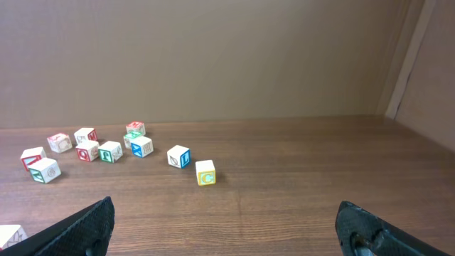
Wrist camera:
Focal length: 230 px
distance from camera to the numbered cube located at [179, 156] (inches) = 17
